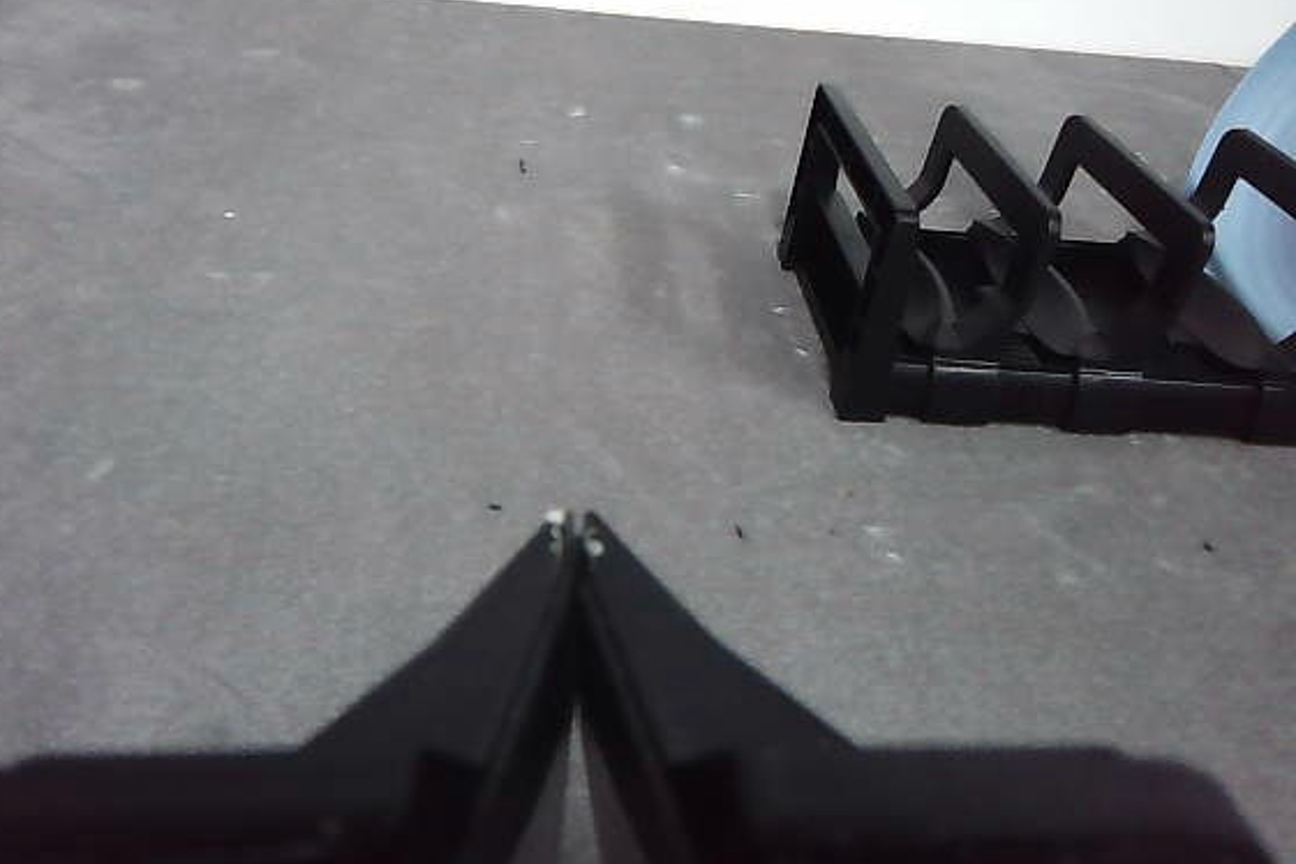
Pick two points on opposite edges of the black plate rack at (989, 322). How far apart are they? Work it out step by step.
Physical size ≈ 16.2 cm
Edges: (779, 249), (1208, 273)
Size in the image = sqrt((1208 - 779)^2 + (273 - 249)^2) = 430 px
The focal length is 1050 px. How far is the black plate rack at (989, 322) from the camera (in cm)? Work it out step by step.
Depth = focal length * physical size / size in the image = 1050 * 16.2 / 430 = 39.6 cm
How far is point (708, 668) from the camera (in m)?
0.090
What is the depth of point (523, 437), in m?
0.339
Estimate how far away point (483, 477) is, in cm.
32.0
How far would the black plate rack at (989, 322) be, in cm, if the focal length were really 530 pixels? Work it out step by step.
Depth = focal length * physical size / size in the image = 530 * 16.2 / 430 = 20.0 cm
